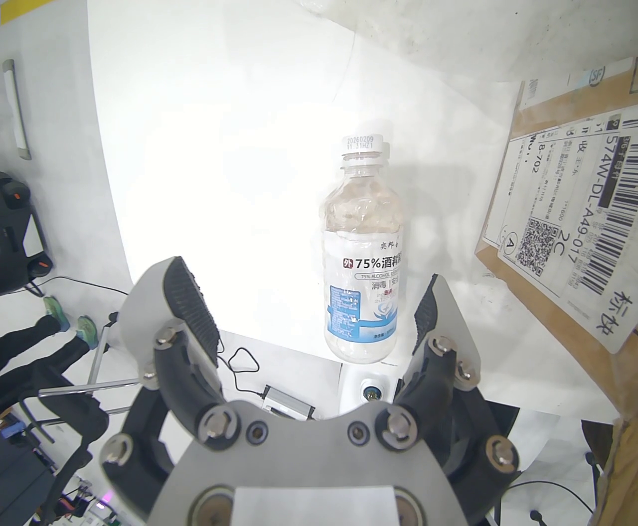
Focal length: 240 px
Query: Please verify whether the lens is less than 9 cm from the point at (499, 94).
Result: Nope.
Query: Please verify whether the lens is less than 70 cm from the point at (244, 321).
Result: Yep.
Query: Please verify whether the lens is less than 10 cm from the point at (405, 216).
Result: Nope.
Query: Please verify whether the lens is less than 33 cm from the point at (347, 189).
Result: Yep.
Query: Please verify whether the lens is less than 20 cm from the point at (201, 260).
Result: Nope.
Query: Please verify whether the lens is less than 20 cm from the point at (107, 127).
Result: Nope.
